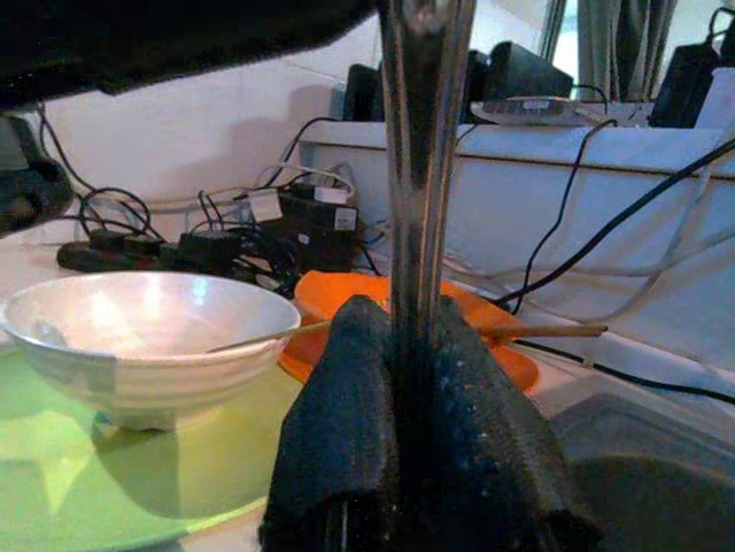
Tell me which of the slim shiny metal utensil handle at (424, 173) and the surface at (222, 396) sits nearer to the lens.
Should be the slim shiny metal utensil handle at (424, 173).
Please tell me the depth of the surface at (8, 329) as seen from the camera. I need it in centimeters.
Its depth is about 21.4 centimeters.
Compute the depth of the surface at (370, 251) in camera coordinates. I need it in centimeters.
Estimated at 70.1 centimeters.
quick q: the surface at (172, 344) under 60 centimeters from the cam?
yes
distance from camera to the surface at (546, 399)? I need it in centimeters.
37.4 centimeters or so.
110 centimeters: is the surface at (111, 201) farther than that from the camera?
no
